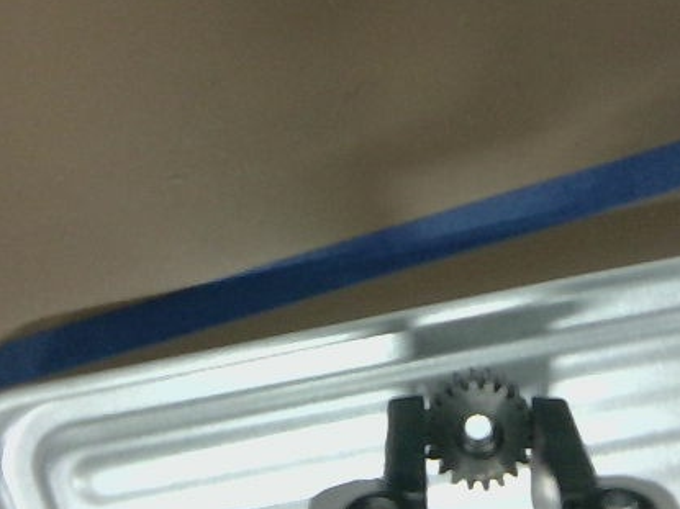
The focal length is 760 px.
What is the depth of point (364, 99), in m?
0.156
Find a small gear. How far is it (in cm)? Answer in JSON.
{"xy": [477, 414], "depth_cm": 14.9}
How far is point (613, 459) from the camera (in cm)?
16.9
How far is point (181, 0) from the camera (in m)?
0.153
